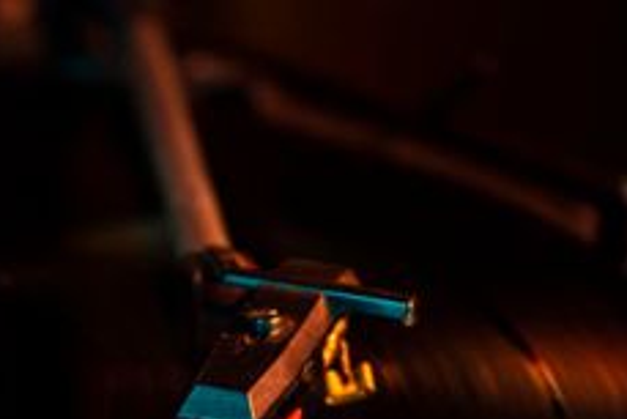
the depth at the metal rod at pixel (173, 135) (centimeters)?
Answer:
94.1 centimeters
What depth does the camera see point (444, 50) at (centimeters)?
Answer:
117.3 centimeters
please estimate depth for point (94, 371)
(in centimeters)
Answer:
81.5 centimeters
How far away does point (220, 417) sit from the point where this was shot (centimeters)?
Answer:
72.8 centimeters
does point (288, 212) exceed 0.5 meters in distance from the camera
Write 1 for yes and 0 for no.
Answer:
1
